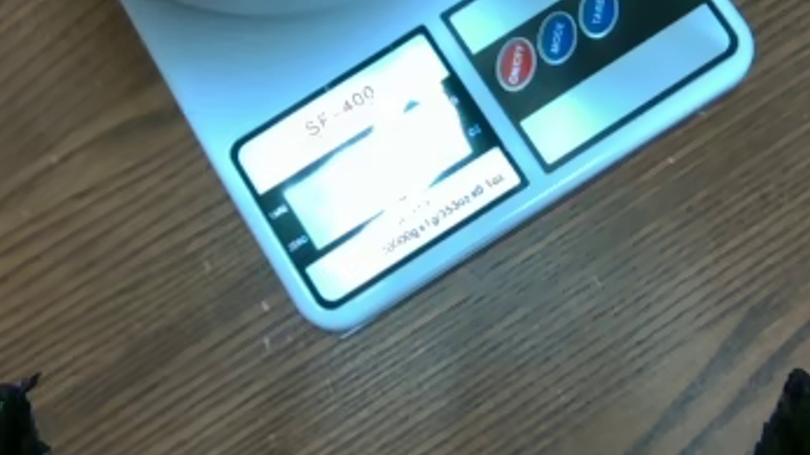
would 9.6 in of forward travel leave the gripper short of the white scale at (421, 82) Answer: No.
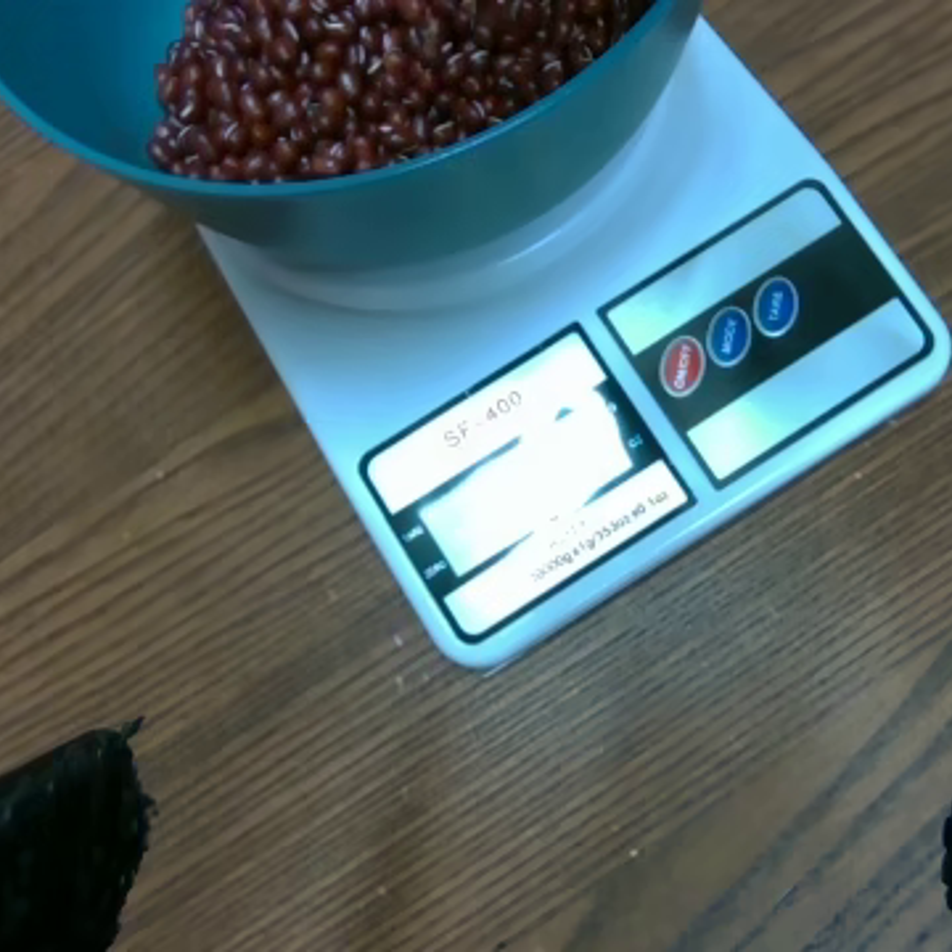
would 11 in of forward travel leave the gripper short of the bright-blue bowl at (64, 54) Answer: No.
